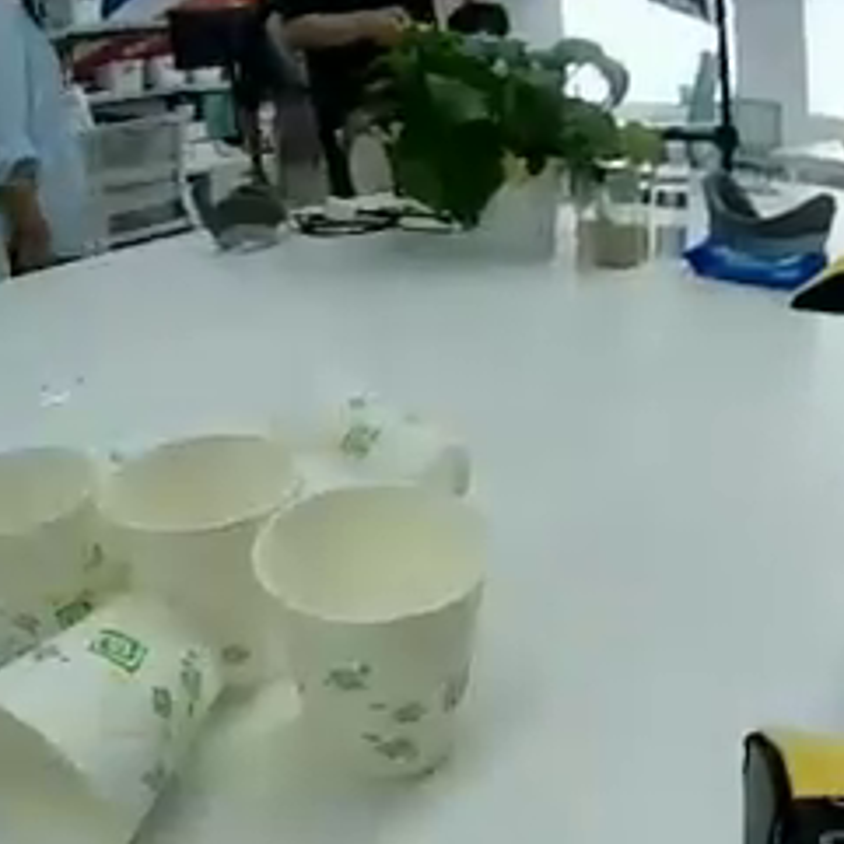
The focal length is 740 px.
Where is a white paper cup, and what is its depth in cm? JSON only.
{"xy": [369, 569], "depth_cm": 23.3}
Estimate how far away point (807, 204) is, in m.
0.67
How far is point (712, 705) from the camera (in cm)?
23.3
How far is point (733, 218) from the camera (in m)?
0.73
